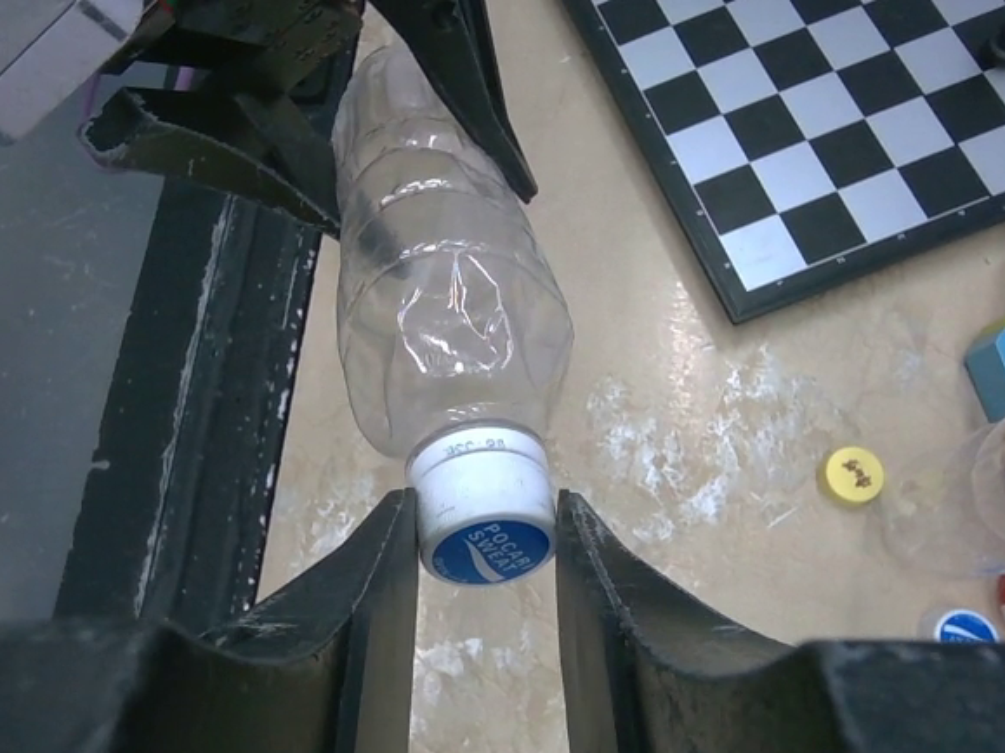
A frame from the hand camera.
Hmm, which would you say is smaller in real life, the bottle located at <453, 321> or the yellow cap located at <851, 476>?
The yellow cap.

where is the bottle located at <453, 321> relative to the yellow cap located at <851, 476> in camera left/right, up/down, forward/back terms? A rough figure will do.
0.19 m to the left, 0.05 m up, 0.20 m back.

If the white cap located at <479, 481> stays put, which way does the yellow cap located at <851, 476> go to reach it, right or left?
Left.

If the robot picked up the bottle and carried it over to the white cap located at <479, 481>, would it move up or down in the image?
Down.

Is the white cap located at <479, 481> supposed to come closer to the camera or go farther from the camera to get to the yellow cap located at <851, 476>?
Farther.

